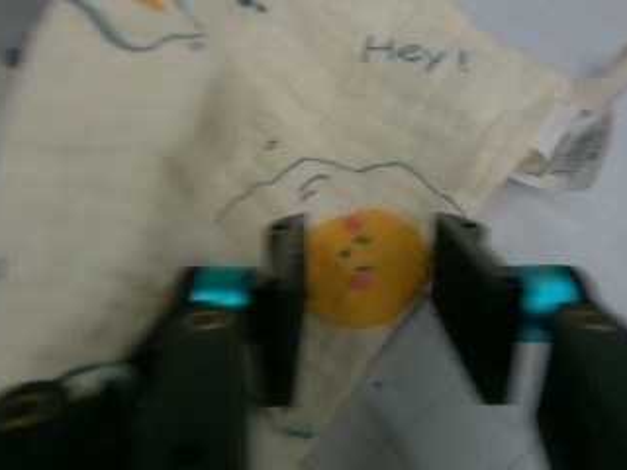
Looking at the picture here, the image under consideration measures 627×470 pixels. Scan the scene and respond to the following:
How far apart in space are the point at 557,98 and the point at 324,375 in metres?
0.088

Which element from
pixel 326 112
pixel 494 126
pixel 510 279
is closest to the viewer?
pixel 510 279

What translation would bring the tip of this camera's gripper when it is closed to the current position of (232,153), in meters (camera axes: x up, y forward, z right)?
(0.030, 0.013, -0.036)

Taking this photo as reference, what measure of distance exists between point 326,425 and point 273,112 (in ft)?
0.288

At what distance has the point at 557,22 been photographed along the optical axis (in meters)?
0.150

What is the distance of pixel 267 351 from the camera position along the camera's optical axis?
76 mm

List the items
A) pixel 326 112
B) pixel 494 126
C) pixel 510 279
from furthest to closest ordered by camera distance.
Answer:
pixel 326 112 > pixel 494 126 > pixel 510 279

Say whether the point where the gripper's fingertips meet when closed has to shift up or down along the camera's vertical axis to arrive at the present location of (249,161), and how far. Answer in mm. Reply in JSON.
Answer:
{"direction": "up", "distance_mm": 28}

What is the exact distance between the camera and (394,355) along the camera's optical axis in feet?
0.332

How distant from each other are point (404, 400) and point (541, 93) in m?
0.080

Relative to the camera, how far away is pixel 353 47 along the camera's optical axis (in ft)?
0.398

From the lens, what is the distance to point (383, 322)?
97 mm

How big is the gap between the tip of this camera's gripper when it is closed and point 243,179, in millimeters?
40

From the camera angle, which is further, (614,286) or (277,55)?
(277,55)

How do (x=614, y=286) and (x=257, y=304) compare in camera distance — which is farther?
(x=614, y=286)

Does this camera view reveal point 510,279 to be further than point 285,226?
No

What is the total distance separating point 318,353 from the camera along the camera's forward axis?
3.52 inches

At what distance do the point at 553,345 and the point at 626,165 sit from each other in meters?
0.086

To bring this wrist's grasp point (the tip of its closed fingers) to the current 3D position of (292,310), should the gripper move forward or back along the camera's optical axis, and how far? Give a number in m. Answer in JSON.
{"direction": "back", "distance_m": 0.033}

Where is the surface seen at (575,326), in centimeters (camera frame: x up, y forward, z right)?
(-1.4, 6.6, 4.1)

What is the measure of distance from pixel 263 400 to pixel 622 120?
134 mm

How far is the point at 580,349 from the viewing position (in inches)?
2.38

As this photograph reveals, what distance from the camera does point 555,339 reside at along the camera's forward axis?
66mm

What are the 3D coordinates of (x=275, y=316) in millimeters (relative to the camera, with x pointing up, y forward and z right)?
(-14, 74, -7)

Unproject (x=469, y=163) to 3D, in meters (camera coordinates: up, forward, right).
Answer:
(0.016, 0.096, 0.036)

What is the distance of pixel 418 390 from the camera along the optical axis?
97 millimetres
